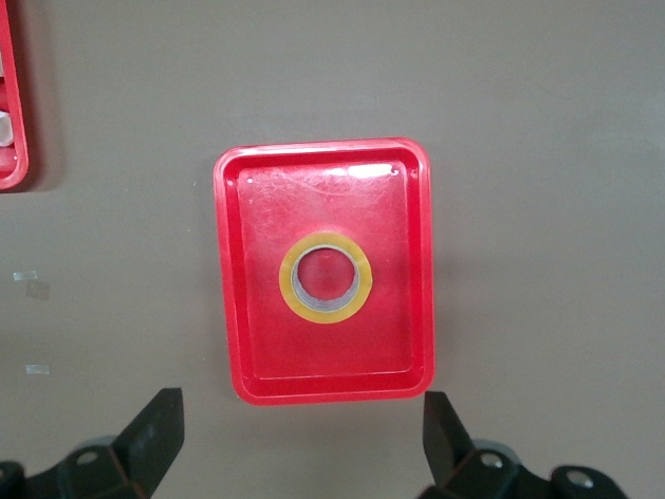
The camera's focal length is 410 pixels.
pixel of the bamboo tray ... Not visible.
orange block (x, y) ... Not visible.
